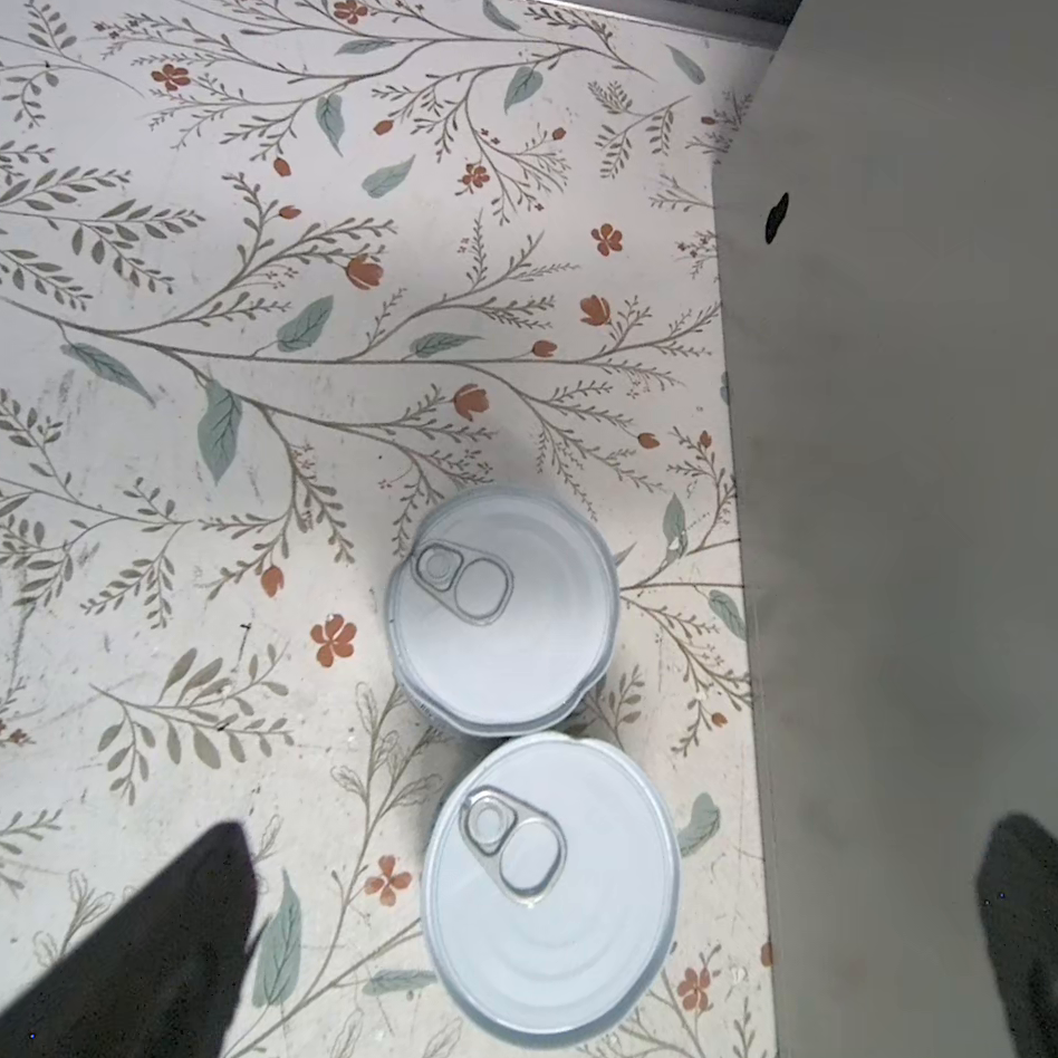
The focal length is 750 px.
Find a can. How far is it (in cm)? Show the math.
Location: (554, 875)
Opposite edges: (424, 881), (678, 899)
Span in the image = sqrt((678 - 424)^2 + (899 - 881)^2) = 255 px
Physical span ≈ 7.3 cm
Depth = focal length * physical span / span in the image = 750 * 7.3 / 255 = 21.5 cm
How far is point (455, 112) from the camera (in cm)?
38.0
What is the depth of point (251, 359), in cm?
31.0
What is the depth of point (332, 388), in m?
0.313
